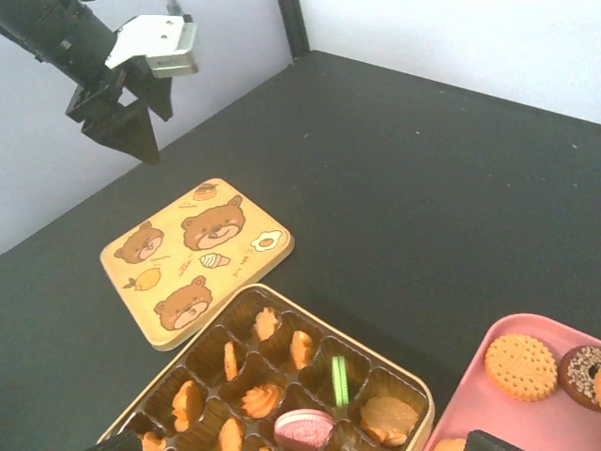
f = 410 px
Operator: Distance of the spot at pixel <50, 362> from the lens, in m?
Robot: 0.416 meters
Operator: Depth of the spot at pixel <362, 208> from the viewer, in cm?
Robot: 45.9 centimeters
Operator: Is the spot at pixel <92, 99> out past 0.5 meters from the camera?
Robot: No
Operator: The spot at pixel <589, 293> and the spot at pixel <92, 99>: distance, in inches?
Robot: 17.5 inches
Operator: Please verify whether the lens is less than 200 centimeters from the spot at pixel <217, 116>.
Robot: Yes
